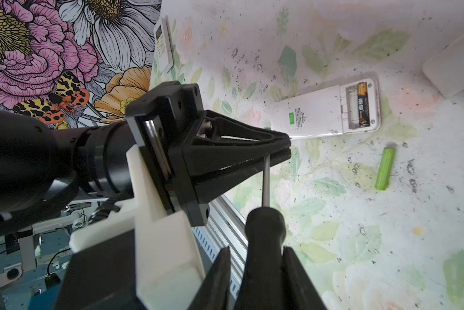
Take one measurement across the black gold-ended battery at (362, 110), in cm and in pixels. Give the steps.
Actual span ≈ 4.5 cm
Opposite edges: (361, 82), (364, 126)
Span in pixels = √((364 - 361)² + (126 - 82)²) = 44 px
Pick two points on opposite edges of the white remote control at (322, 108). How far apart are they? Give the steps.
Actual span ≈ 5.6 cm
Opposite edges: (320, 88), (326, 136)
Span in pixels = √((326 - 320)² + (136 - 88)²) = 48 px
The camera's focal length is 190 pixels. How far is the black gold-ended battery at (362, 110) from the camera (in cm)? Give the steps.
Depth = focal length · actual span / span in pixels = 190 · 4.5 / 44 = 19.4 cm
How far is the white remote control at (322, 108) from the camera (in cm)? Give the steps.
Depth = focal length · actual span / span in pixels = 190 · 5.6 / 48 = 22.2 cm
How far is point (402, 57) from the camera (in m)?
0.20
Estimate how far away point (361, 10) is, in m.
0.22
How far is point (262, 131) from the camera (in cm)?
16.2
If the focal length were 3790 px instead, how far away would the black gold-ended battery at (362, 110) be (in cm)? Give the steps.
Depth = focal length · actual span / span in pixels = 3790 · 4.5 / 44 = 387.6 cm
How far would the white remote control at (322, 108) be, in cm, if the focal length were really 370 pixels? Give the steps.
Depth = focal length · actual span / span in pixels = 370 · 5.6 / 48 = 43.2 cm
